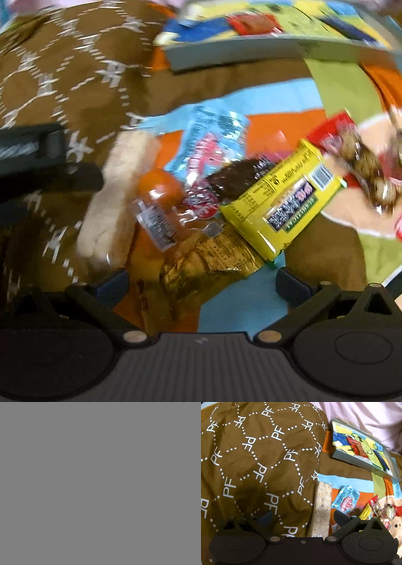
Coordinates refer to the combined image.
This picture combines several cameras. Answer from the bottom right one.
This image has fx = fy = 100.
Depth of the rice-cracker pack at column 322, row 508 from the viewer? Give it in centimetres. 17.6 centimetres or so.
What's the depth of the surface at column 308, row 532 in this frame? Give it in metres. Approximately 0.160 metres.
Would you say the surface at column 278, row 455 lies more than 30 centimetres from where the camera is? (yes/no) No
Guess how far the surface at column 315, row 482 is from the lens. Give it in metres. About 0.235 metres from the camera.
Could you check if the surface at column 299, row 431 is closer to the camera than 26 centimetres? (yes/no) Yes
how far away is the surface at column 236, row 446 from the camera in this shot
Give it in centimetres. 15.0 centimetres, roughly.
